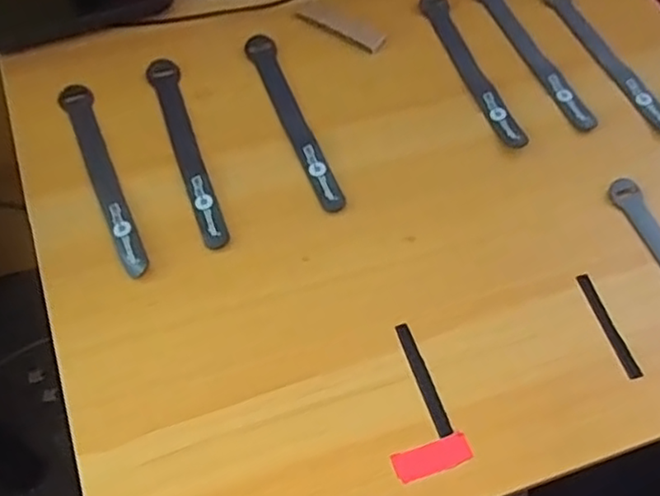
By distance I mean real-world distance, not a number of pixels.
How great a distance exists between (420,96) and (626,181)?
18.2cm

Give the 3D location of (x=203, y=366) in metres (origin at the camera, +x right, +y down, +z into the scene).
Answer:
(-0.083, 0.079, 0.423)

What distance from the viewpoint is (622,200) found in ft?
1.693

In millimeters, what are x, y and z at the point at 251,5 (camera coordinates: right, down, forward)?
(-72, -217, 645)

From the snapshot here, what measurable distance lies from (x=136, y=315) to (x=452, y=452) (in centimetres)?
22.9

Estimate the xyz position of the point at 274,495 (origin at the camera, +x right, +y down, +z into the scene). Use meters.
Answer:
(-0.034, 0.150, 0.378)

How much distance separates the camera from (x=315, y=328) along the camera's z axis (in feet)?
1.468

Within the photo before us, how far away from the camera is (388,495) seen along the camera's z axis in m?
0.379

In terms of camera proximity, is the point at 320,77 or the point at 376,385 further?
the point at 320,77

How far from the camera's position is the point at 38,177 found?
0.516 metres

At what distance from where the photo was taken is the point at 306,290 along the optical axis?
464 millimetres

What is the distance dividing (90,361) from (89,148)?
19.2cm

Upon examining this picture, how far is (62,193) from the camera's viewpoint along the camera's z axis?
50.7 cm

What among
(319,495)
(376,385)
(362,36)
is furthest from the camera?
(362,36)

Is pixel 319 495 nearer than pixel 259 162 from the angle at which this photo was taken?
Yes

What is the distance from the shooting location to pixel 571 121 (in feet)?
1.859

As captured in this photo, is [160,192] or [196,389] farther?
[160,192]

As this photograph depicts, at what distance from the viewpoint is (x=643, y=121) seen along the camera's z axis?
569 millimetres

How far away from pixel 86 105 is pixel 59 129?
0.033 metres

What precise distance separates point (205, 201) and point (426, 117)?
19.9 centimetres

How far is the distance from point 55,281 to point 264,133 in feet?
0.655

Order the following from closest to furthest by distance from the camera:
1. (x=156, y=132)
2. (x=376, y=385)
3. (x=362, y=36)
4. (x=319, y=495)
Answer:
(x=319, y=495) → (x=376, y=385) → (x=156, y=132) → (x=362, y=36)

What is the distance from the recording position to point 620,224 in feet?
1.671
